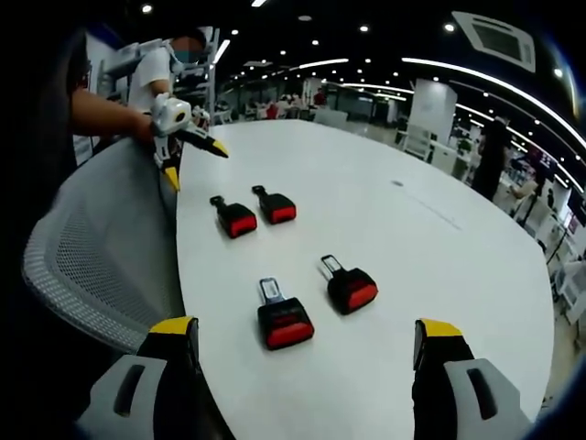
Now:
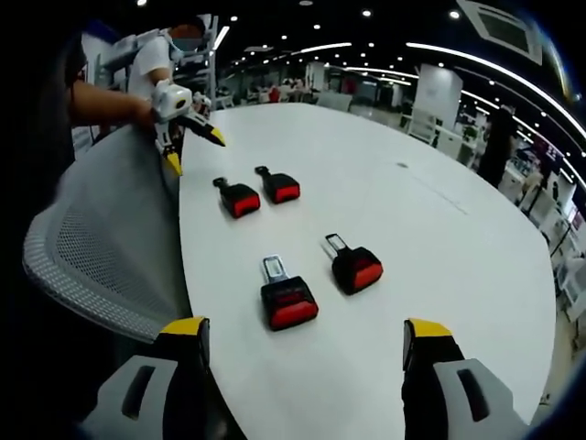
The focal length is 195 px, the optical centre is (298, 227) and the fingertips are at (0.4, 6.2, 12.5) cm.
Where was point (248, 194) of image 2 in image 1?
[245, 215]
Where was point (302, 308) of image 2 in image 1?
[298, 329]
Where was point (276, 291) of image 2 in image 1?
[272, 312]
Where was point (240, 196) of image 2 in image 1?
[237, 216]
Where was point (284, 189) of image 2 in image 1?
[280, 210]
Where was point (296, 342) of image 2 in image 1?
[293, 361]
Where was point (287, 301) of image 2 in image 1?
[284, 322]
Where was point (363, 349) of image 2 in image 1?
[359, 367]
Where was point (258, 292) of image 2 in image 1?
[255, 313]
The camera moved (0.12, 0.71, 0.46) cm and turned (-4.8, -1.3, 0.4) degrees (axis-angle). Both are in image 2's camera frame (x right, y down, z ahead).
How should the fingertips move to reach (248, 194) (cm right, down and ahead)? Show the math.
Match in image 1: (245, 215)
Lens distortion: small
Without the rotation = (245, 215) rotated by (4.8, 1.3, -0.4) degrees = (249, 199)
Parallax in y = 199 − 194 = 5 px, too small to triangulate
Estimated depth ≈ 30.4 cm
Right of the camera ≈ -8.1 cm
Down from the camera ≈ -5.2 cm
From the fingertips = (right, down, depth) − fingertips = (-8.1, -5.2, 30.4) − (0.4, 6.2, 12.5) = (-8.5, -11.4, 17.9) cm
Between the fingers? no
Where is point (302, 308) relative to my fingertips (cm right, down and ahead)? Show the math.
Match in image 1: (298, 329)
Lens distortion: small
Without the rotation = (298, 329) rotated by (4.8, 1.3, -0.4) degrees = (303, 309)
Parallax in x = 303 − 302 = 1 px, too small to triangulate
Estimated depth ≈ 17.8 cm
Right of the camera ≈ 0.4 cm
Down from the camera ≈ 7.9 cm
From the fingertips = (right, down, depth) − fingertips = (0.4, 7.9, 17.8) − (0.4, 6.2, 12.5) = (0.0, 1.7, 5.3) cm
Between the fingers? no
